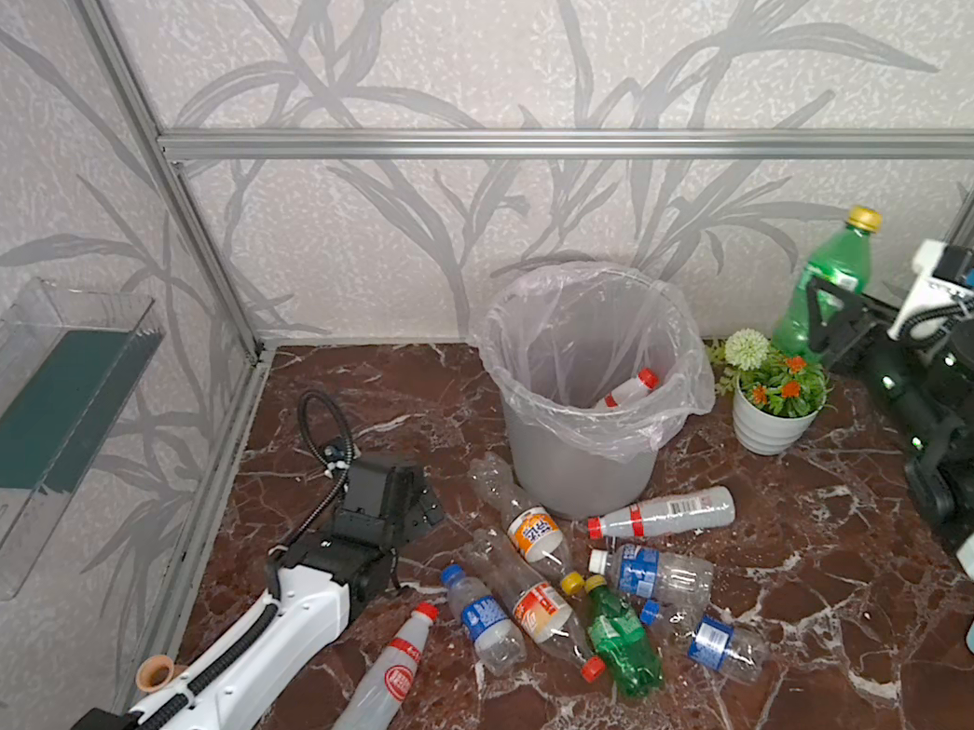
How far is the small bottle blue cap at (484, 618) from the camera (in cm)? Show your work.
Opposite edges: (453, 562), (514, 674)
Physical size ≈ 16.8 cm
Size in pixels = √((514 - 453)² + (674 - 562)²) = 128 px
Focal length ≈ 690 px
Depth = focal length · physical size / size in pixels = 690 · 16.8 / 128 = 90.6 cm
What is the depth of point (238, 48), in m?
0.880
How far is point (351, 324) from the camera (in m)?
1.246
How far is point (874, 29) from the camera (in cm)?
86.8
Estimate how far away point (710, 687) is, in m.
0.855
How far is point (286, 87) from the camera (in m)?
0.921
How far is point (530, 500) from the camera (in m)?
0.988
